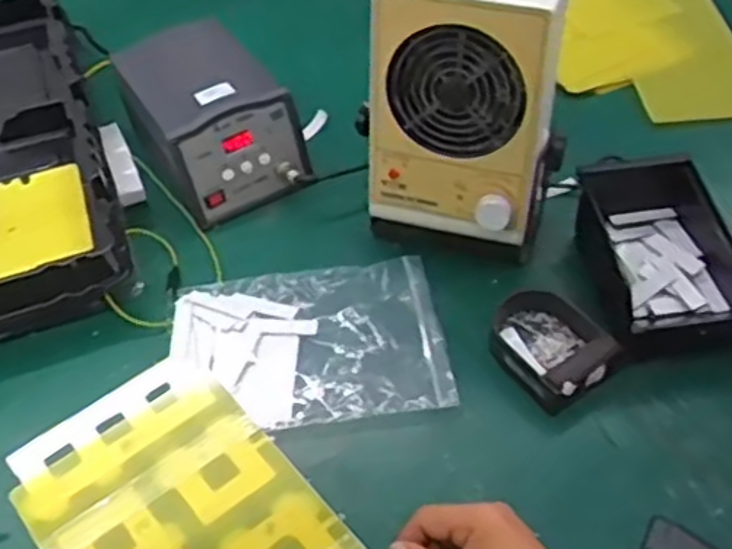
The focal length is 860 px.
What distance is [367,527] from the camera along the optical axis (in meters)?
0.62

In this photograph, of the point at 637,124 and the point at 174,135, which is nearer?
the point at 174,135

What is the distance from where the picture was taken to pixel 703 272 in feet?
2.38

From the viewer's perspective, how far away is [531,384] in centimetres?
68.3

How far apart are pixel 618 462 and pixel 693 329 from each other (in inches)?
4.98

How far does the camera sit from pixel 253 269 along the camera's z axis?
814mm

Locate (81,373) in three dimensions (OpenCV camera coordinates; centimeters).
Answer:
(-24.0, 8.3, 72.8)

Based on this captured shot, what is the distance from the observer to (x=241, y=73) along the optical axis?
83.6 cm

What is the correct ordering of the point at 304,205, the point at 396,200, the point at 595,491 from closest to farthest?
the point at 595,491 → the point at 396,200 → the point at 304,205

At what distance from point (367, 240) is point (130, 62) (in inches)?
11.52

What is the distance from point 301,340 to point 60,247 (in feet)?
0.74

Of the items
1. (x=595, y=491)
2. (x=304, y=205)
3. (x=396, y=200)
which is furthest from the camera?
(x=304, y=205)

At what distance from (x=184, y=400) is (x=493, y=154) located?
32.4cm

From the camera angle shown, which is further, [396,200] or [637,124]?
[637,124]

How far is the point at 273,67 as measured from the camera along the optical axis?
3.792ft

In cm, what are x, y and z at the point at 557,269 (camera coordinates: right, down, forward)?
(16.9, -0.5, 76.0)

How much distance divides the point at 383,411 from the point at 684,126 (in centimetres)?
47.1

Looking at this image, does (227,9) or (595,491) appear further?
(227,9)

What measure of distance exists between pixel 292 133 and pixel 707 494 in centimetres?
48.3

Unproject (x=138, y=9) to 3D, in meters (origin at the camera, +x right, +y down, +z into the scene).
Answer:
(-0.306, -0.356, 1.160)

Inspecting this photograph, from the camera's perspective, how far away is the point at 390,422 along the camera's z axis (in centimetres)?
66.9

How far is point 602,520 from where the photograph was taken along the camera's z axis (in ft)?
2.04

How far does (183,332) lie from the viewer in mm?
744
